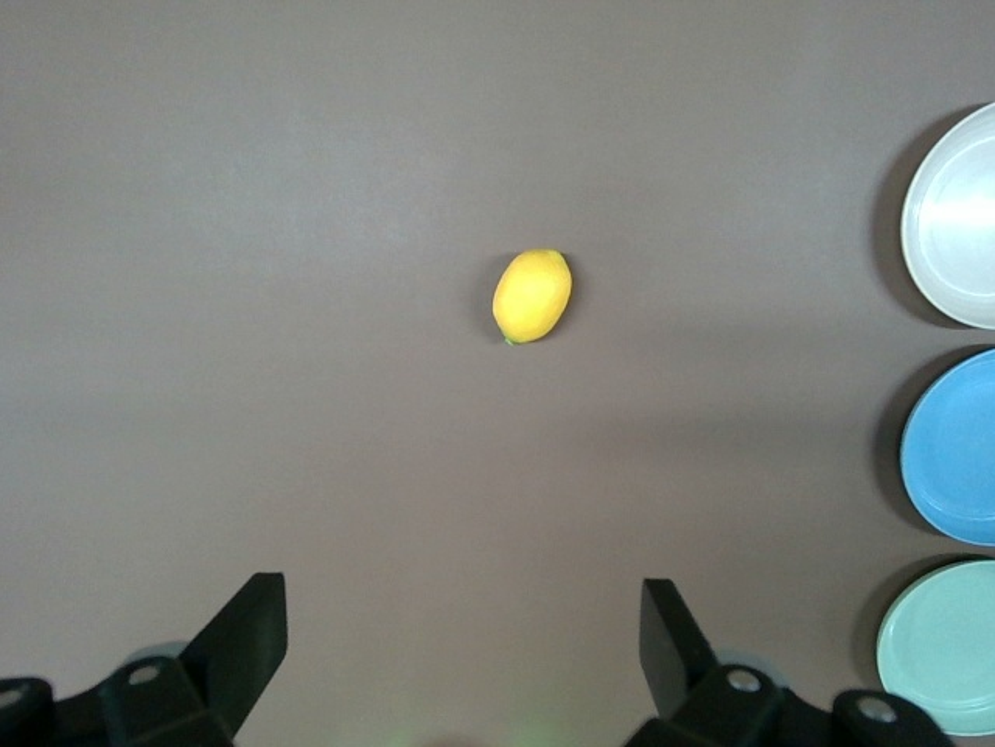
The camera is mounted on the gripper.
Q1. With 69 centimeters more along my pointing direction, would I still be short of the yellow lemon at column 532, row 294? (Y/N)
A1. N

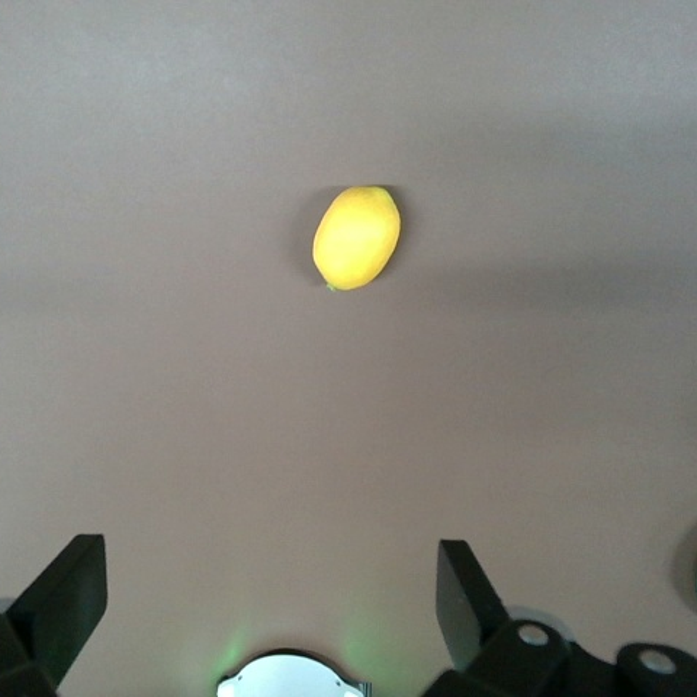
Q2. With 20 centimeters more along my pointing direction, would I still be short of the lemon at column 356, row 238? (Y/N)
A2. Y

